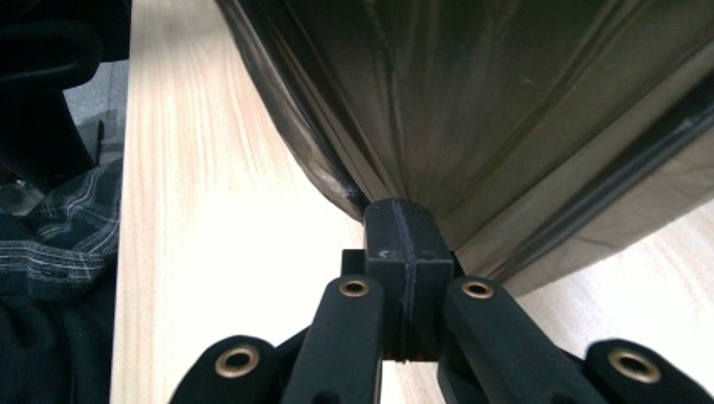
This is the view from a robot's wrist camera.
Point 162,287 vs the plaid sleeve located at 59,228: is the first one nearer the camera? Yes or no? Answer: yes
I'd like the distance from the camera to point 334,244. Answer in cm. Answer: 19.1 cm
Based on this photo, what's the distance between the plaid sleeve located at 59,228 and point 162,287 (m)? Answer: 0.191 m
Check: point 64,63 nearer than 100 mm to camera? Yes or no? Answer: no
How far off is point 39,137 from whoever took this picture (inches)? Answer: 14.5 in
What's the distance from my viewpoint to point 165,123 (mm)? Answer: 259 mm
